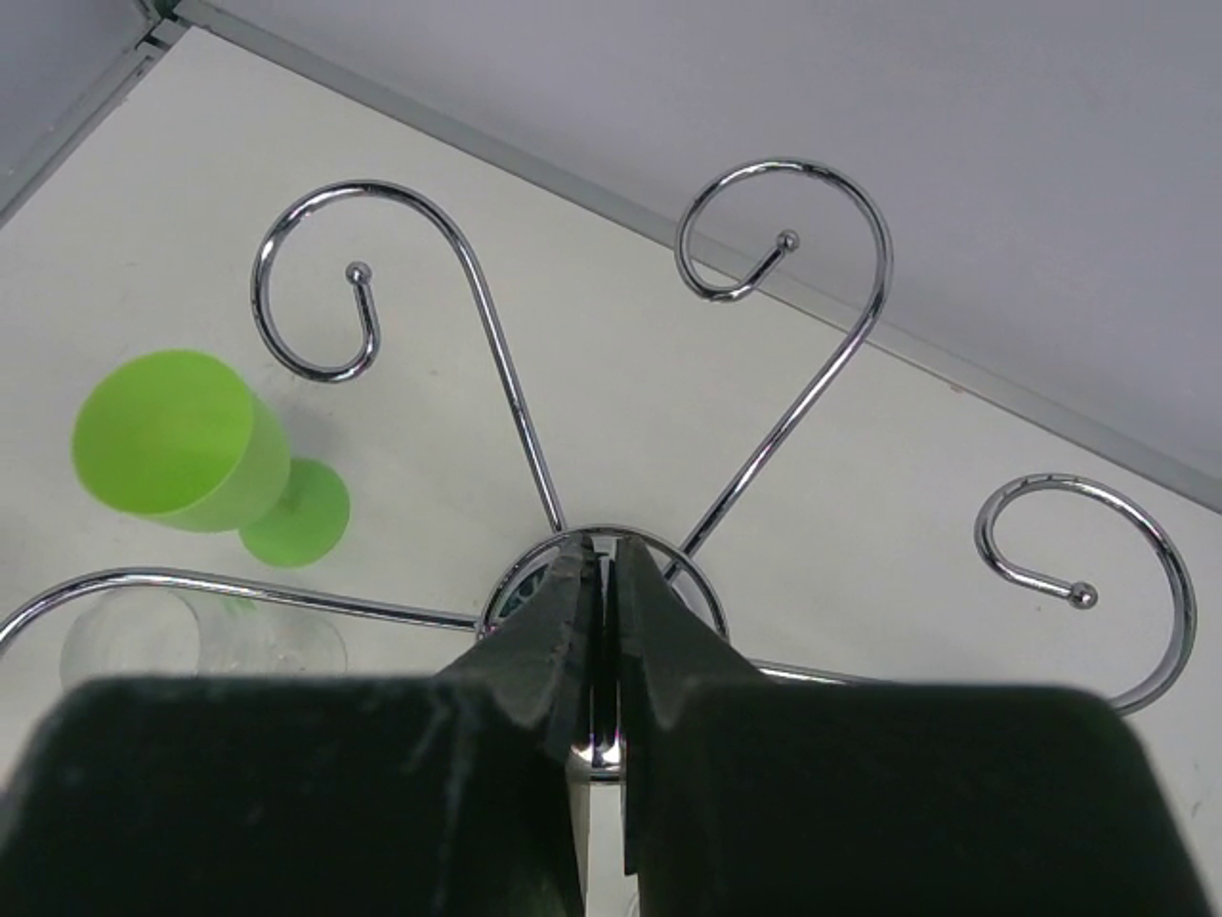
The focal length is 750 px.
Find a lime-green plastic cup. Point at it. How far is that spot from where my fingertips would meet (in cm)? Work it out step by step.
Where the fingertips would meet: at (606, 551), depth ≈ 14.9 cm
Lime-green plastic cup: at (180, 447), depth ≈ 39.3 cm
Ahead = object depth - fingertip depth = 39.3 - 14.9 = 24.4 cm
Right of the fingertips ≈ -23.0 cm
Down from the fingertips ≈ -2.6 cm
Distance = √(ahead² + right² + down²) = √(24.4² + (-23.0)² + (-2.6)²) = 33.6 cm
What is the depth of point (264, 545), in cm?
49.3
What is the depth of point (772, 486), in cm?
52.7
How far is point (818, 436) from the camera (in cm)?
54.0
